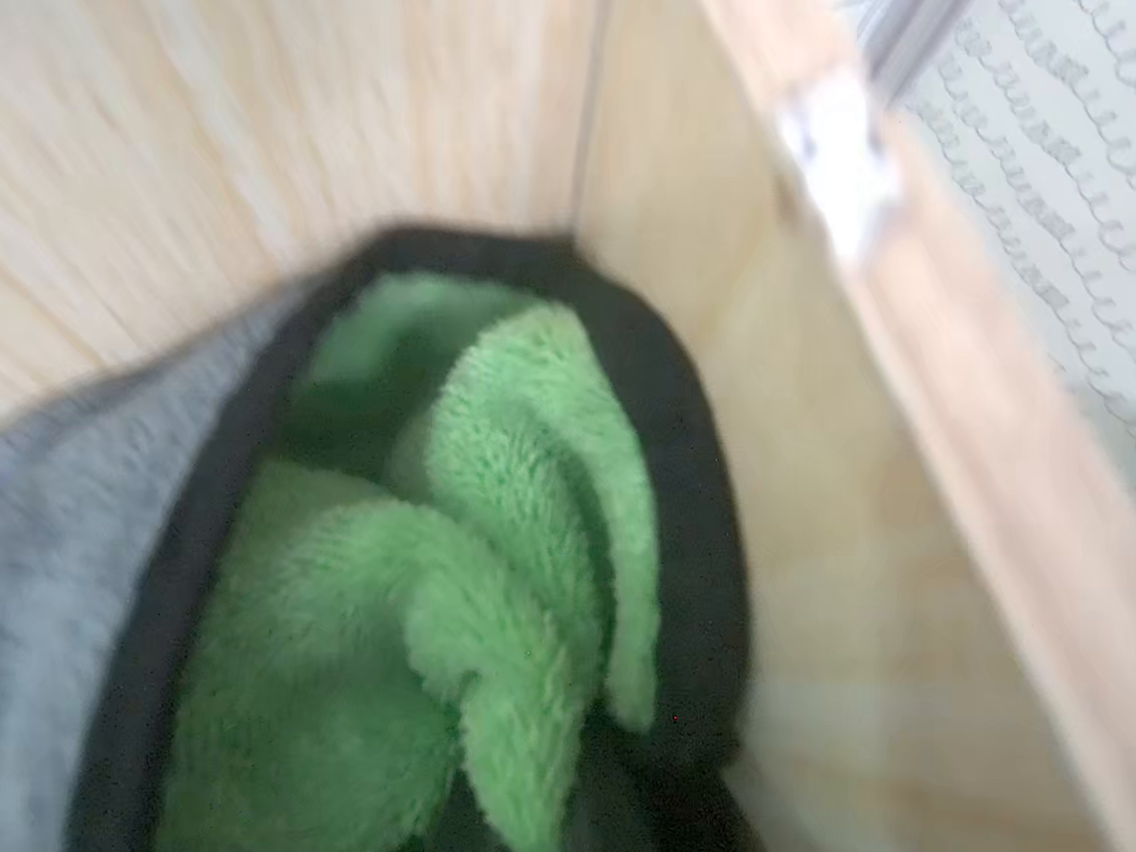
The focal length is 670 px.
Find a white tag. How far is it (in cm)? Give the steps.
Location: (853, 186)
Opposite edges: (811, 87), (878, 233)
Span in the image = √((878 - 811)² + (233 - 87)²) = 161 px
Real span ≈ 1.3 cm
Depth = focal length · real span / span in the image = 670 · 1.3 / 161 = 5.4 cm
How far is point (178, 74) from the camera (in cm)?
7.3
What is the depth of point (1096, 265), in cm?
37.4
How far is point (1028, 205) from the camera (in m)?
0.405
